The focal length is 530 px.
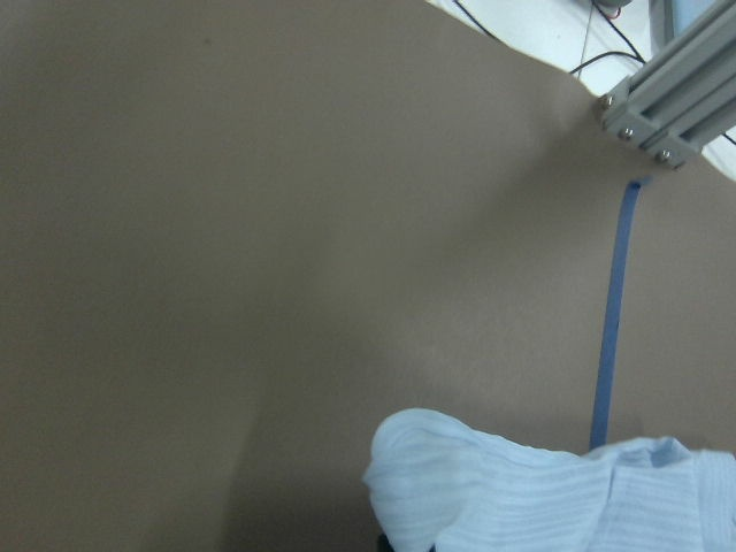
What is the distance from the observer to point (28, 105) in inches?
9.79

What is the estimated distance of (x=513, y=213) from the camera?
32.0 centimetres

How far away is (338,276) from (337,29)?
0.532ft

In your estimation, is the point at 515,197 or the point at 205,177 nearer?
the point at 205,177

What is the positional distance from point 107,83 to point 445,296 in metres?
0.20

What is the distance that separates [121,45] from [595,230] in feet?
0.95

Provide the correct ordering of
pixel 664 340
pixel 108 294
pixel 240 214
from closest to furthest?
1. pixel 108 294
2. pixel 240 214
3. pixel 664 340

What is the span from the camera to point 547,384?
0.939 ft

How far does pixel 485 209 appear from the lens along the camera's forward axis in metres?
0.31

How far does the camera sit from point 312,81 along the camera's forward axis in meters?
0.31

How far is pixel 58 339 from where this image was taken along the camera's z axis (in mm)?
219

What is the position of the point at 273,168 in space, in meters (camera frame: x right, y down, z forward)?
(-0.050, -0.058, 0.279)

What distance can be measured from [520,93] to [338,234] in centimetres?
17.5

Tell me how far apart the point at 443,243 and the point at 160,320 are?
0.496ft

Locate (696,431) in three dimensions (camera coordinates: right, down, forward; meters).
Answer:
(0.189, 0.088, 0.307)

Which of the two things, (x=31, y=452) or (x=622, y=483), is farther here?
(x=622, y=483)

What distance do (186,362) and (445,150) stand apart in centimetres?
19.1

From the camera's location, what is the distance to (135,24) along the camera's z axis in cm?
28.2

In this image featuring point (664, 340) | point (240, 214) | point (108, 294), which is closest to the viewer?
point (108, 294)

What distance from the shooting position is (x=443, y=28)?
357 millimetres

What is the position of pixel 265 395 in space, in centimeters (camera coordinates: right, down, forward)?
(-4.6, 5.2, 23.8)

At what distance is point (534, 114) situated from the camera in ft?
1.17

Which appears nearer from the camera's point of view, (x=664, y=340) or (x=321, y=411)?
(x=321, y=411)
